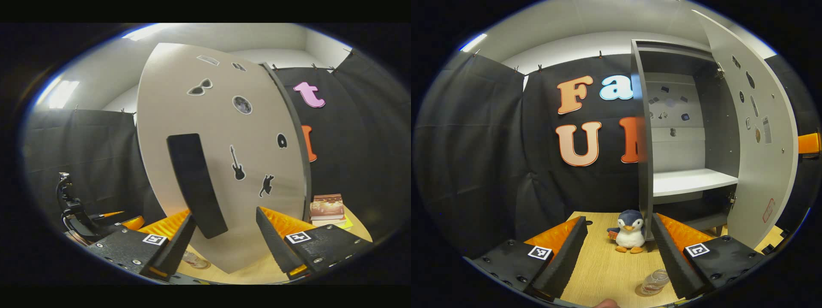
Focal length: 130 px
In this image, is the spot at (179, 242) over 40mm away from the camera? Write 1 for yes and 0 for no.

1

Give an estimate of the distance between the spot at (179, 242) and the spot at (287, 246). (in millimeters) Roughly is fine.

roughly 81mm

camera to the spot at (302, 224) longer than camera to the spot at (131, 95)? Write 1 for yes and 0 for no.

0

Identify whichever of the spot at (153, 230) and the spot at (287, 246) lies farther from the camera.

the spot at (153, 230)

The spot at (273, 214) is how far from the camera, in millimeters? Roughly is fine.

roughly 107mm

